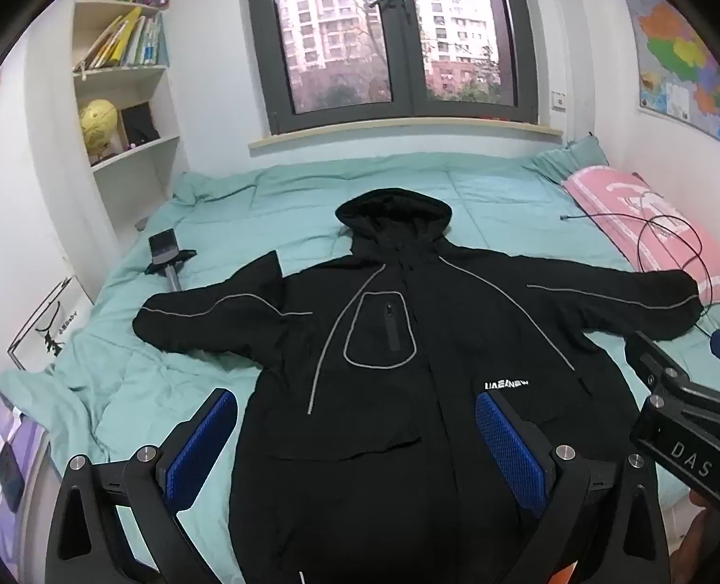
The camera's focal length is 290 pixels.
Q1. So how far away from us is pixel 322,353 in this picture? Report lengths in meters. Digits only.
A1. 0.389

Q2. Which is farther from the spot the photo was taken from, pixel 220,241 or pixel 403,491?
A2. pixel 220,241

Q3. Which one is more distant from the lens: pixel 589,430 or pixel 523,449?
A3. pixel 589,430

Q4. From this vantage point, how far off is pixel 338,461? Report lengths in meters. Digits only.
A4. 0.271

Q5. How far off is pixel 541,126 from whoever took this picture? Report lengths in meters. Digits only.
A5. 0.910

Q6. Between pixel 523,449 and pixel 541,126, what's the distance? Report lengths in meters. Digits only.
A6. 1.363

